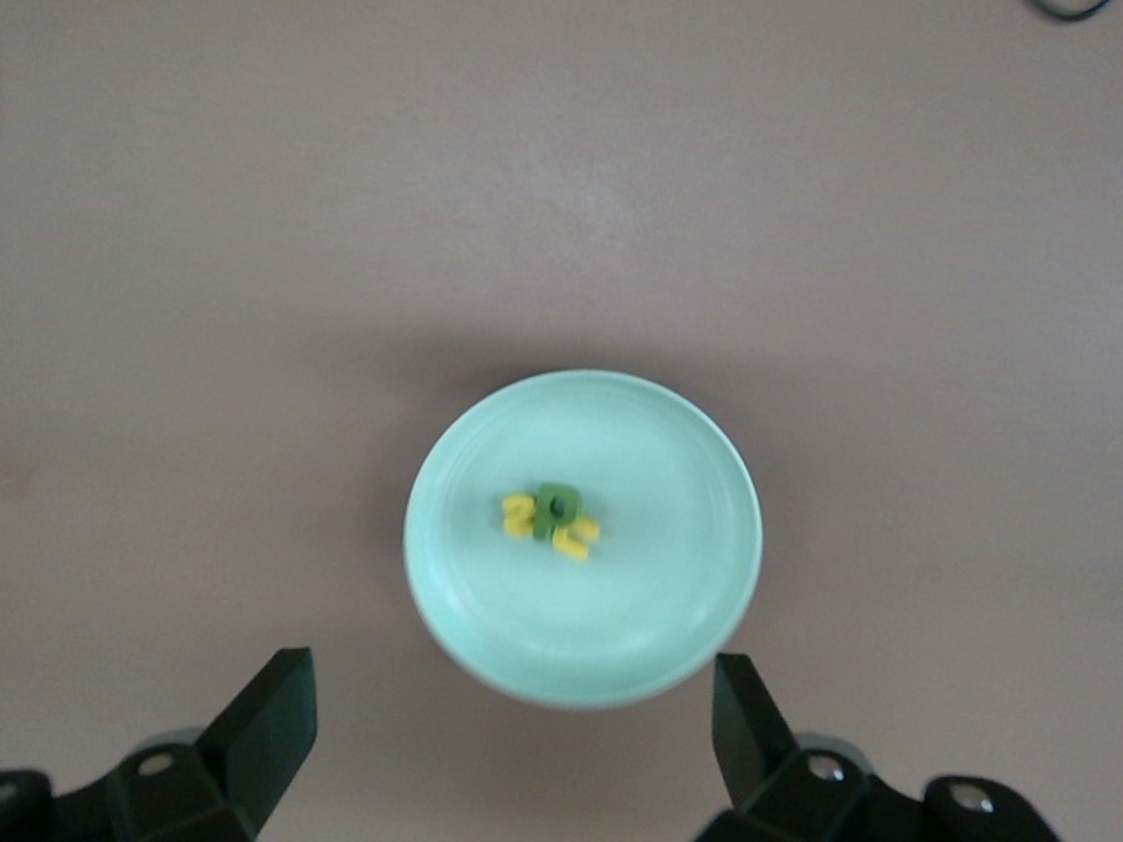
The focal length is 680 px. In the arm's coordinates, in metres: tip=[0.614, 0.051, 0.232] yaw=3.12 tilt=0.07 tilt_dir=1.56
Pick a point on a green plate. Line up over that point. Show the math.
Green plate: at (650, 597)
Where the gripper would land: (542, 455)
Offset right in the picture ≈ 0.063 m
Offset up in the picture ≈ -0.091 m
Picture right, in the arm's axes = (cos(yaw), sin(yaw)) = (cos(3.12), sin(3.12)) = (-1.000, 0.022)
Picture up, in the arm's axes = (-sin(yaw), cos(yaw)) = (-0.022, -1.000)
Move = offset right · picture right + offset up · picture up = 0.063 · (-1.000, 0.022) + (-0.091) · (-0.022, -1.000) = (-0.061, 0.092) m
Goal = tip + move = (0.614, 0.051) + (-0.061, 0.092) = (0.553, 0.143) m
Length of the move = √((-0.061)² + 0.092²) = 0.110 m
Lined up already (within 0.02 m)? 0.110 ≥ 0.02, so no
